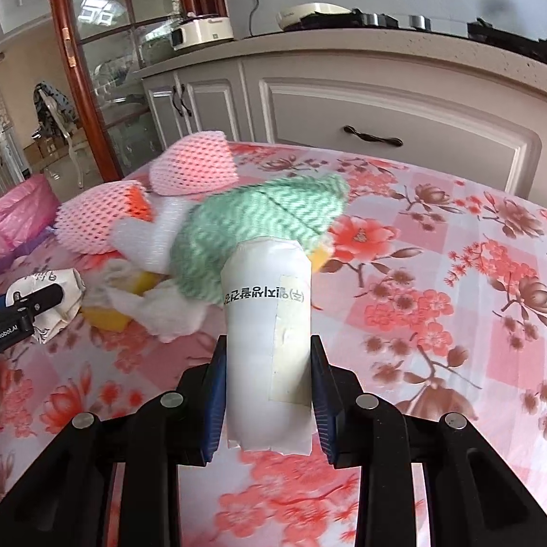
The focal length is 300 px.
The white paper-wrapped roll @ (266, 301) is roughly 31 mm across.
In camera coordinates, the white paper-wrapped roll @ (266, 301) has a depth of 112 mm.
